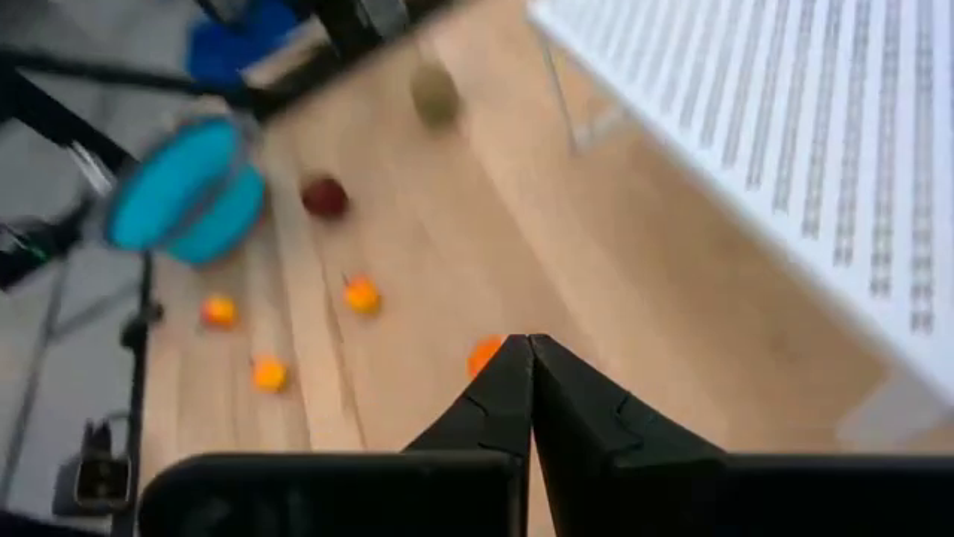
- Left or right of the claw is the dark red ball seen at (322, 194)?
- Left.
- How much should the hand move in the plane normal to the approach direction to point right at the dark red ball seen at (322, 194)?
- Left: 171mm; down: 43mm.
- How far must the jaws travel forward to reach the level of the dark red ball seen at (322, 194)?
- 387mm.
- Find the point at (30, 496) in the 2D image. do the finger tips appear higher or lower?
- Higher.
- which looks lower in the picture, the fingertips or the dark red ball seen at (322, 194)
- The fingertips.
